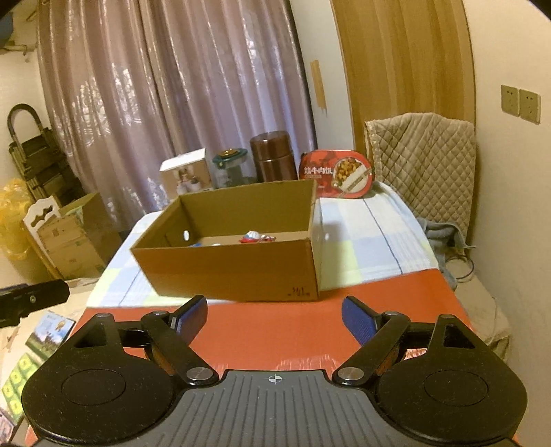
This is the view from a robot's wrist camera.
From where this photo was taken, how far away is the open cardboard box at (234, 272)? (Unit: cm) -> Around 40.5 centimetres
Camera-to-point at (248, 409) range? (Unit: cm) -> Around 4.6 centimetres
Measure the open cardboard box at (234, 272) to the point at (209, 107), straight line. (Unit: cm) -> Around 134.7 centimetres
